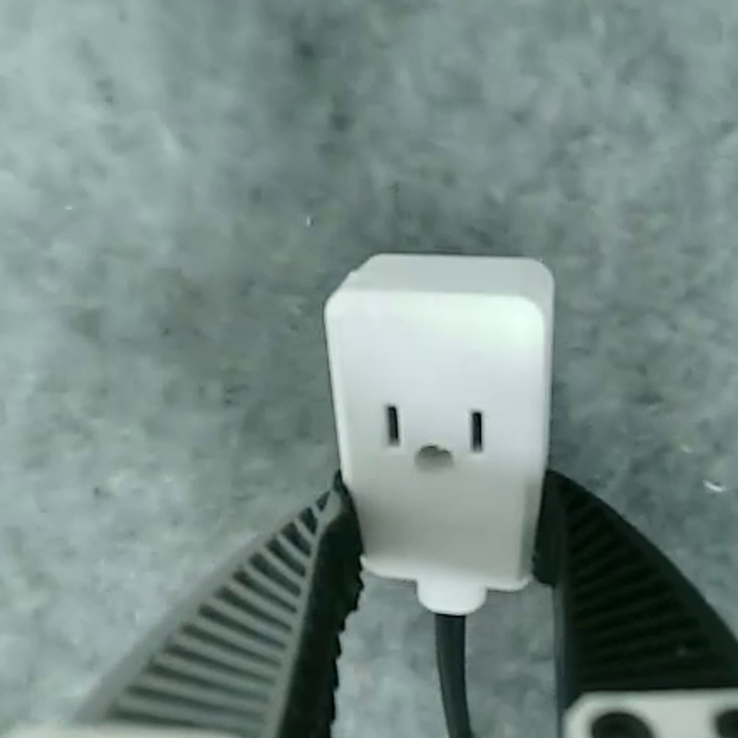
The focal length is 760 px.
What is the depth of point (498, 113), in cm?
11.2
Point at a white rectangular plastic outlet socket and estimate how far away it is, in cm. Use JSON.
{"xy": [436, 337], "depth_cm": 9.7}
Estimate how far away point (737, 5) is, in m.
0.103
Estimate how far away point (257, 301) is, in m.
0.126
